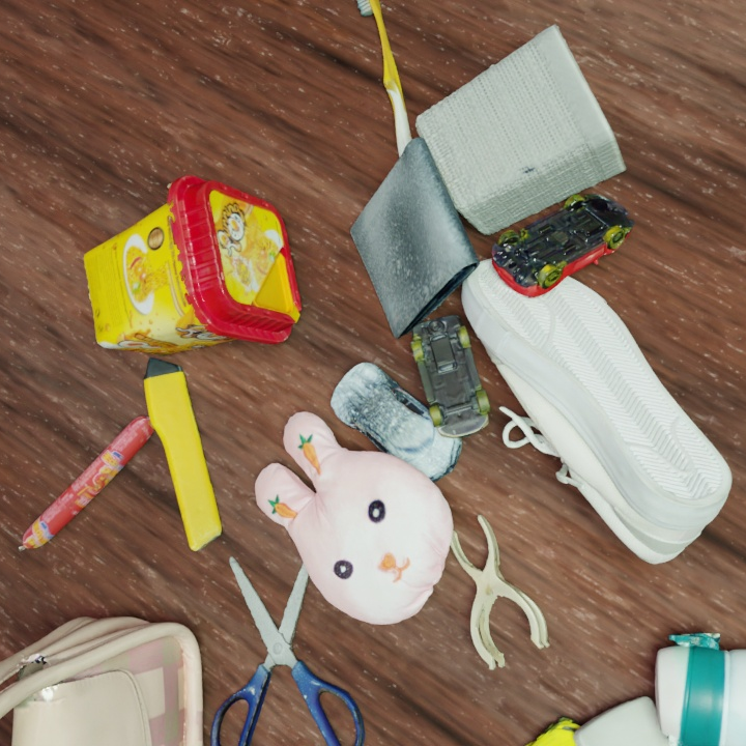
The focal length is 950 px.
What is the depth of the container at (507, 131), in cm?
65.9
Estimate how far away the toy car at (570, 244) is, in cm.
65.6
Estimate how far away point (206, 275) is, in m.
0.640
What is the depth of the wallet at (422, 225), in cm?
66.6
